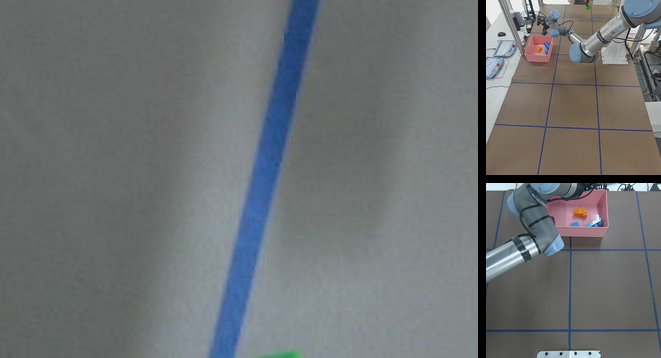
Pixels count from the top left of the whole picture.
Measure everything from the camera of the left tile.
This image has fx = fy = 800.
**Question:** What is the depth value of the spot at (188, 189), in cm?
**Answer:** About 30.4 cm

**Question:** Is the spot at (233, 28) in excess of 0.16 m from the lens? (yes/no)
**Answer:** Yes

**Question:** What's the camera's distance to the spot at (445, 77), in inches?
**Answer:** About 11.2 in

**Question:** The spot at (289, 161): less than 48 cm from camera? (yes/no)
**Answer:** Yes

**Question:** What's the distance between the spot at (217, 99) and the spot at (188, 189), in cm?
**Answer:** About 3.6 cm

